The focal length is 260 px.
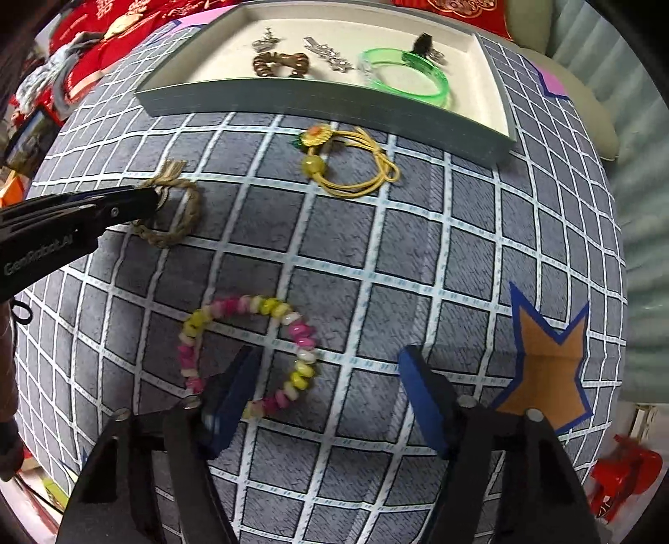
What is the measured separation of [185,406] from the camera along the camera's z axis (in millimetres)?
69

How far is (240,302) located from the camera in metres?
0.122

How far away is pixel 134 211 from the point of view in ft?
0.354

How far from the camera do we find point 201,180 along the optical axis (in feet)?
0.453

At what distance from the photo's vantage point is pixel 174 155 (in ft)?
0.467

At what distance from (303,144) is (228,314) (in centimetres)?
10.5

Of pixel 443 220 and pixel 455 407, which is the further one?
pixel 443 220

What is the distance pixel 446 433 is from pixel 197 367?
4.68 inches

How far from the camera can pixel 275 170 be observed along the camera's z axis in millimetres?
138

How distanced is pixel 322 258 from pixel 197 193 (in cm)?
8.8

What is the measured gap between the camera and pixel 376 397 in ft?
0.385

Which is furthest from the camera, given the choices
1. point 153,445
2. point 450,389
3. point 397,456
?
point 397,456

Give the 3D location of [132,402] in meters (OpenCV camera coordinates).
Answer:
(-0.122, 0.073, 0.114)

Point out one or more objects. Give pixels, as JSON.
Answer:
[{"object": "pink-and-yellow bead bracelet", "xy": [305, 342]}]

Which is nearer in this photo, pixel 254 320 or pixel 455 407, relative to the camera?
pixel 455 407

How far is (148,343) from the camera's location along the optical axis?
121 millimetres

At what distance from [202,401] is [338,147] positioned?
0.149 meters

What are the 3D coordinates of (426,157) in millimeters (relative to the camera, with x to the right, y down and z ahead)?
(63, -82, 141)
